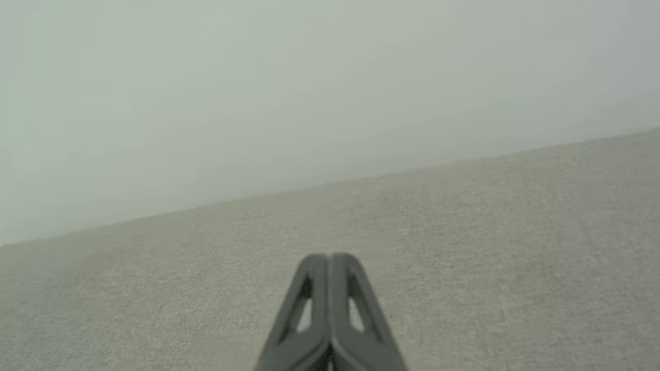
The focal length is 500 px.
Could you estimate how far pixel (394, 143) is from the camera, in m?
Looks like 0.687 meters.

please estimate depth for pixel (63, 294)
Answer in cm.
Estimated at 44.7 centimeters.

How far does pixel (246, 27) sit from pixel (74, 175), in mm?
I get 387 millimeters.

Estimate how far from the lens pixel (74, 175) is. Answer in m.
It's roughly 0.793 meters from the lens.

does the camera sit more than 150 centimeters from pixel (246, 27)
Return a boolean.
False

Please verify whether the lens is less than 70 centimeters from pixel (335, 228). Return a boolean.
True

